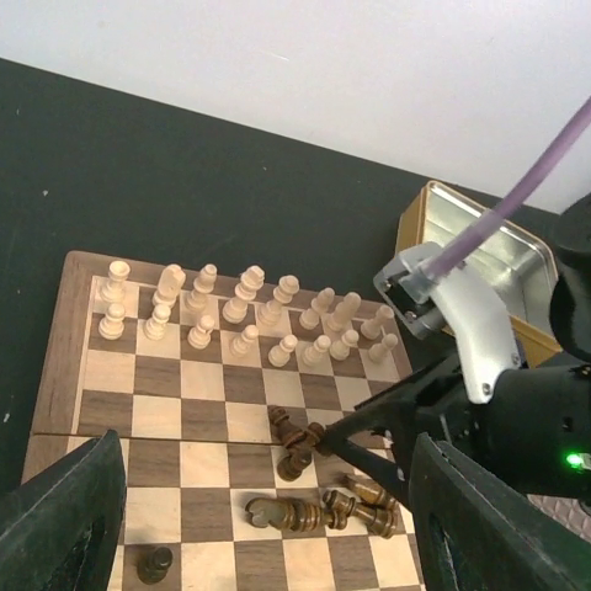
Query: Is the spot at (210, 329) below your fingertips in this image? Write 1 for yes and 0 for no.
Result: 0
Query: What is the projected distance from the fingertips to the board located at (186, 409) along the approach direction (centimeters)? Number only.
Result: 17.9
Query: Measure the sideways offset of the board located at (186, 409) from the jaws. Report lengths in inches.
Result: left: 2.2
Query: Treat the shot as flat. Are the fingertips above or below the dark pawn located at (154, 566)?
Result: above
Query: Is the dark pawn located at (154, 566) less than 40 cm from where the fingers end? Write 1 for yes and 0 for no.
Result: 1
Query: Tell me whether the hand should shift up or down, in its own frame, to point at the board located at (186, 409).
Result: down
